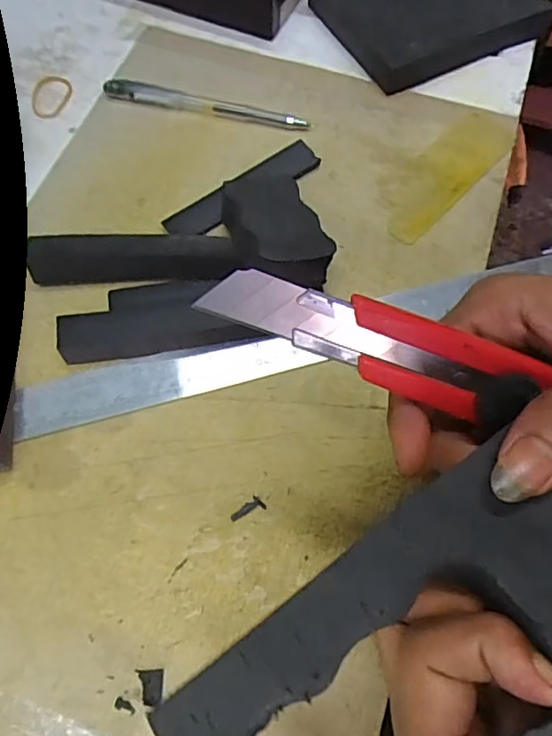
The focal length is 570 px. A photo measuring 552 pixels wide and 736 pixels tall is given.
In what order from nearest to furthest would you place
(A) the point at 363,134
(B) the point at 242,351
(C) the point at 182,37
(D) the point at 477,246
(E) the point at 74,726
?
(E) the point at 74,726, (B) the point at 242,351, (D) the point at 477,246, (A) the point at 363,134, (C) the point at 182,37

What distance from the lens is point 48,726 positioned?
0.240 m

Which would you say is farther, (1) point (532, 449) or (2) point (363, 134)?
(2) point (363, 134)

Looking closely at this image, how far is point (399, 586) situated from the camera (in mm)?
156

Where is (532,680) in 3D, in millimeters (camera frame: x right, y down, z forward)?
(65, 79, 143)

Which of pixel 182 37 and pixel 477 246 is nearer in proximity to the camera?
pixel 477 246

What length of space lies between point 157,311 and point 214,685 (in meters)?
0.206

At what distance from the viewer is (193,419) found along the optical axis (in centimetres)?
29.7

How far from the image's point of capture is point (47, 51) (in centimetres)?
43.7

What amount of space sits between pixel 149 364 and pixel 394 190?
193 mm

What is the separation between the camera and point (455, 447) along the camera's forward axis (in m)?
0.203

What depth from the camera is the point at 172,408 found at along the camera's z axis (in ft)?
0.981

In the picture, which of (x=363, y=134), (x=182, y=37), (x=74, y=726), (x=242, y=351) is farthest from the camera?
(x=182, y=37)

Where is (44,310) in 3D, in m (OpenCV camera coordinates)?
(-0.133, -0.033, 0.327)

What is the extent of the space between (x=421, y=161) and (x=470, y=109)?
65 millimetres

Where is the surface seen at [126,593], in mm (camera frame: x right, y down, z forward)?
(-69, 104, 263)

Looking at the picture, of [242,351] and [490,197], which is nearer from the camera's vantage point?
[242,351]

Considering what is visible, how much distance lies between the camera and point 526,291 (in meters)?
0.201

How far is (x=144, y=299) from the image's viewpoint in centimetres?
32.0

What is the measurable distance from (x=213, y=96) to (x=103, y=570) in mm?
315

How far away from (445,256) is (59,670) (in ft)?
0.970

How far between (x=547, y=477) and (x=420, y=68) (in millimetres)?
341

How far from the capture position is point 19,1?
454 mm
